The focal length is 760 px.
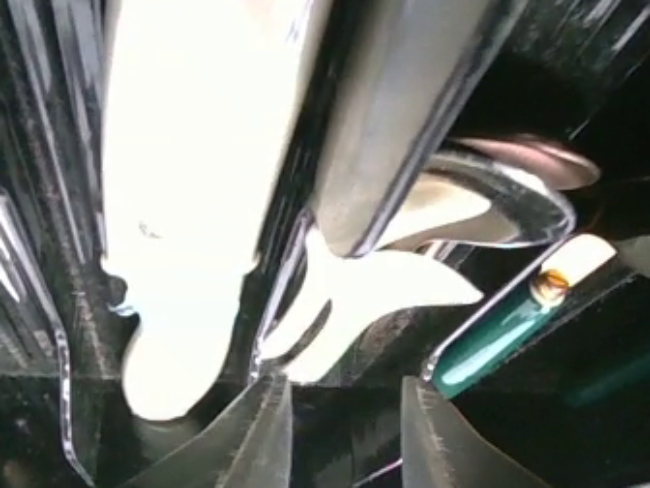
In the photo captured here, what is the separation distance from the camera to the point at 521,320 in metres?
0.167

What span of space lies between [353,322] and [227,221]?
0.055m

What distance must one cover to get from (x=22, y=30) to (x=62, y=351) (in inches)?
4.84

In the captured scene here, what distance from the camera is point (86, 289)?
0.163 m

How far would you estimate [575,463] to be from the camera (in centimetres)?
20.2

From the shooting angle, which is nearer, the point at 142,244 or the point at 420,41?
the point at 420,41

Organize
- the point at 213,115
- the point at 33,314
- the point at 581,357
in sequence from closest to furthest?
the point at 213,115 → the point at 33,314 → the point at 581,357

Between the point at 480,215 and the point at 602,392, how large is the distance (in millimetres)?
131

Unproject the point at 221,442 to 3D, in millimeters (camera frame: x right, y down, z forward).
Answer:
(-14, 28, 105)

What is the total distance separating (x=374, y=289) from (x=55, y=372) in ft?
0.384

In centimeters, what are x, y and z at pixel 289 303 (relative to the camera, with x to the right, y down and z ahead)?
(-0.7, 1.2, 15.8)

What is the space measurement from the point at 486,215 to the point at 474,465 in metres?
0.035

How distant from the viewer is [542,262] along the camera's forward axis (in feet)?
0.480

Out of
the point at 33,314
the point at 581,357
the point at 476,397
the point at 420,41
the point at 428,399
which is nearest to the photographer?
the point at 420,41

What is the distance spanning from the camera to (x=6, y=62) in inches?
3.90

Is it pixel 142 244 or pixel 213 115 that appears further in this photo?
pixel 142 244

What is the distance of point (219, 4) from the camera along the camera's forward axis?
0.082 m

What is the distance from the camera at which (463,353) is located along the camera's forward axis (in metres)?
0.182

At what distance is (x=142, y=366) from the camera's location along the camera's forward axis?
7.49 inches

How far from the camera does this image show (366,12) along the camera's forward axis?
0.252 ft

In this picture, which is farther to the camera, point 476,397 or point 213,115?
point 476,397

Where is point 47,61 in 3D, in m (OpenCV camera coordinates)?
(-0.035, -0.023, 0.099)

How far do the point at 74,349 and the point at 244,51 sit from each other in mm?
134
